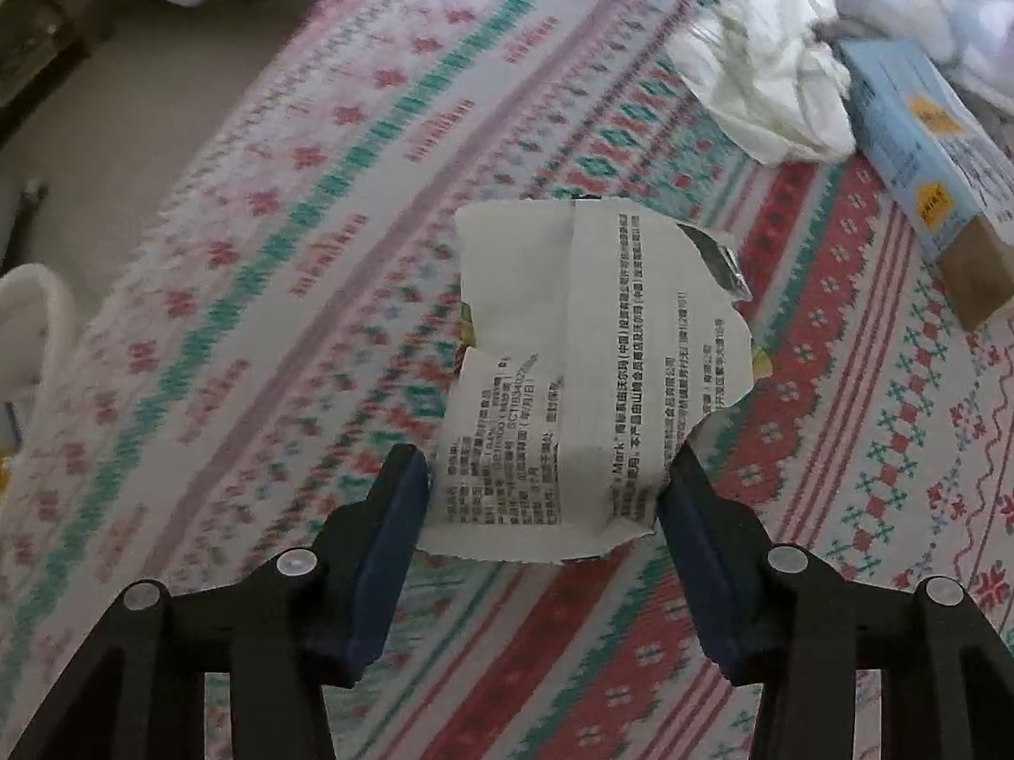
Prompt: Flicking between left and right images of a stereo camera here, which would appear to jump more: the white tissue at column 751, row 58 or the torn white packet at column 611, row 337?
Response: the torn white packet

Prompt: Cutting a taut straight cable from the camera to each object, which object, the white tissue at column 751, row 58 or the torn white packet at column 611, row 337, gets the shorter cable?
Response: the torn white packet

